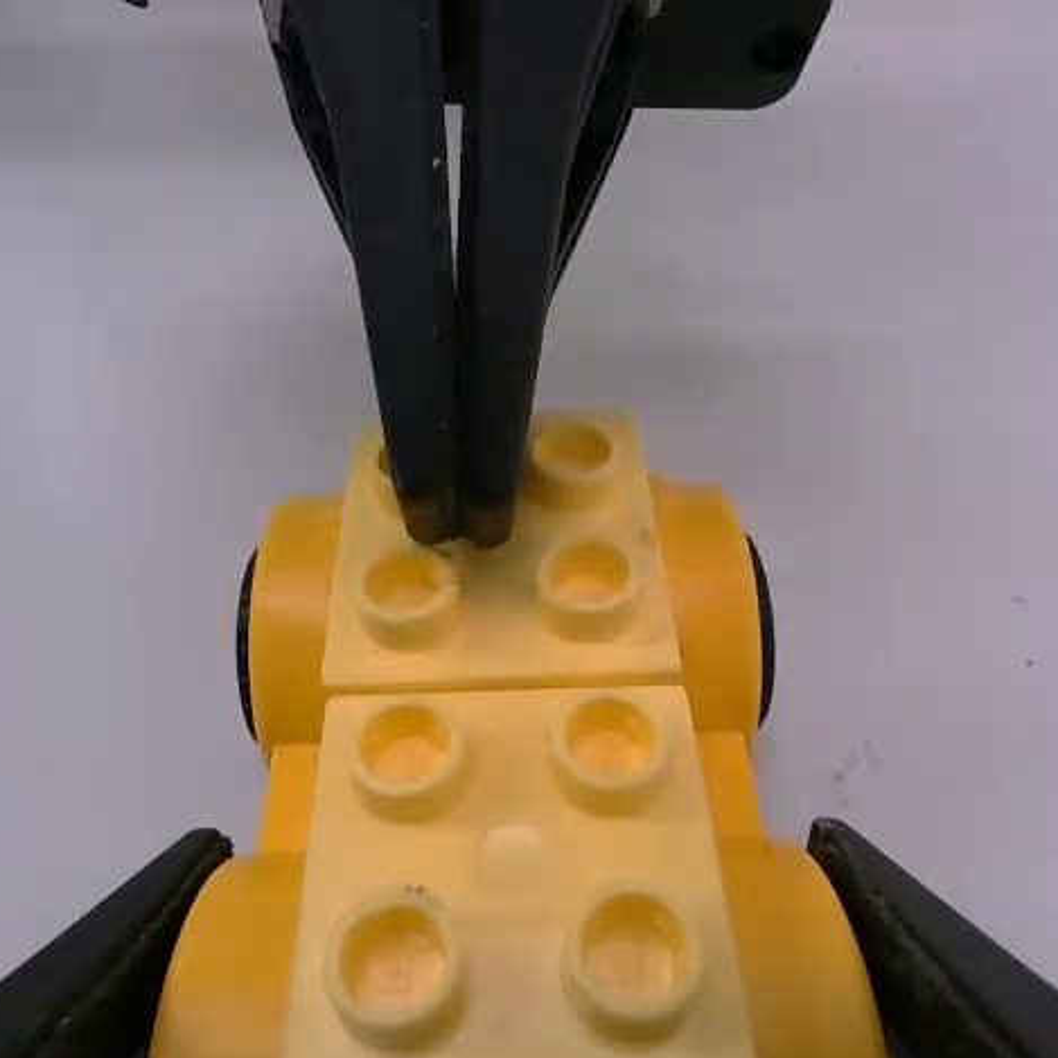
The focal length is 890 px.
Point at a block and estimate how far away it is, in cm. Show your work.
Pixel: (513, 901)
Edge pixels: (305, 884), (720, 884)
Size in the image = 720 - 305 = 415 px
True size: about 3.1 cm
Depth = focal length * true size / size in the image = 890 * 3.1 / 415 = 6.6 cm
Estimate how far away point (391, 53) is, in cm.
6.5
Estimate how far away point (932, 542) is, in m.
0.14
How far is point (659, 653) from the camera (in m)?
0.08
